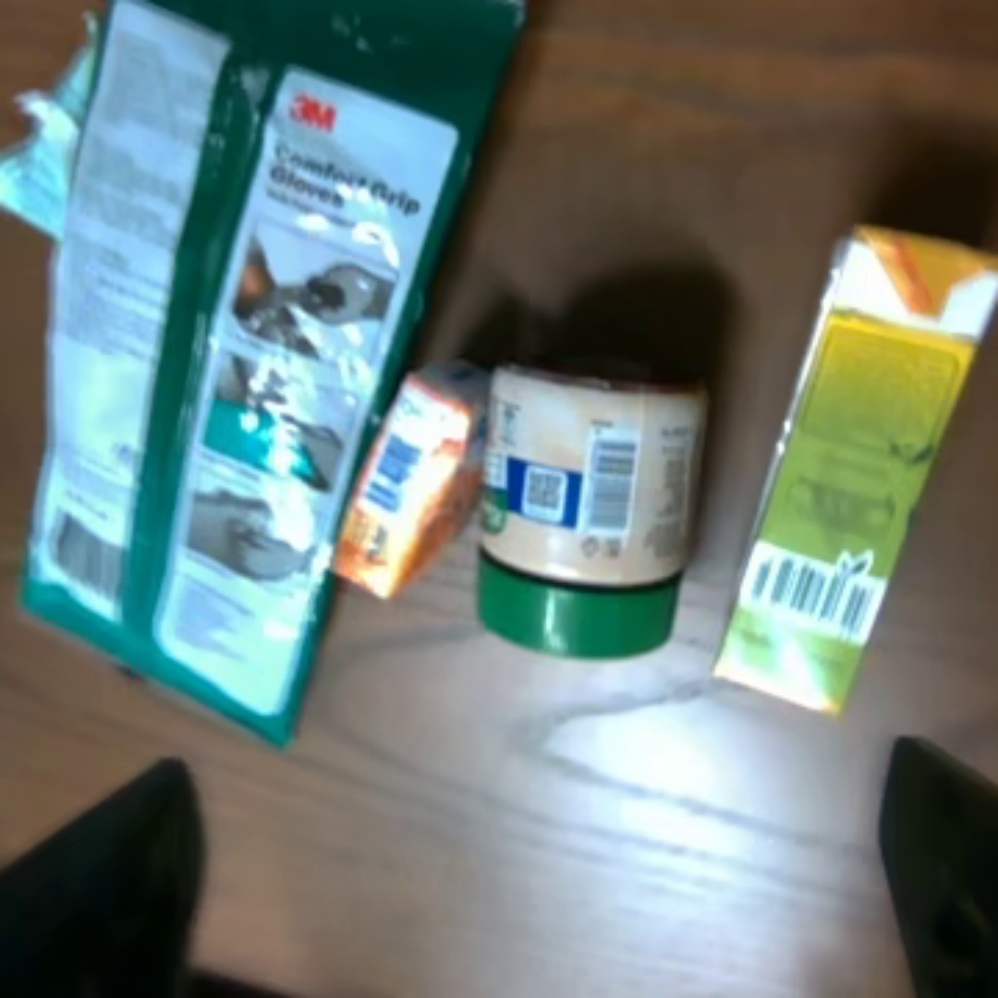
To face the packet at (286, 115) head-on, the hand should translate 7.7 centimetres left and 6.3 centimetres up.
For the fingertips to be even with the packet at (286, 115), the arm must advance 23.9 centimetres.
